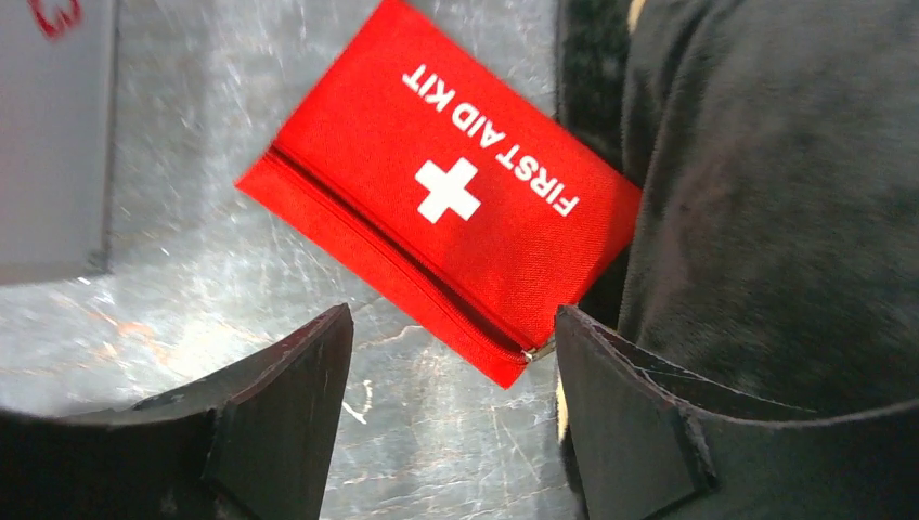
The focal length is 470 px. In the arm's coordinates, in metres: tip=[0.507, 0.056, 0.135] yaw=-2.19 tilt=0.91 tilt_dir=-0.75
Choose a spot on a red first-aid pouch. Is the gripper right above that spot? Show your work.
Red first-aid pouch: at (423, 173)
Going straight down, the gripper lands at: (422, 295)
Error right in the image: about -0.001 m
Error up in the image: about 0.065 m
Image right, in the arm's axes = (cos(yaw), sin(yaw)) = (cos(-2.19), sin(-2.19)) = (-0.580, -0.814)
Image up, in the arm's axes = (-sin(yaw), cos(yaw)) = (0.814, -0.580)
Move = error right * image right + error up * image up = -0.001 * (-0.580, -0.814) + 0.065 * (0.814, -0.580) = (0.053, -0.037) m
Goal = tip + move = (0.507, 0.056) + (0.053, -0.037) = (0.560, 0.019) m
Length of the move = sqrt(0.053^2 + (-0.037)^2) = 0.065 m
Lined up (within 0.02 m)? 0.065 >= 0.02, so no
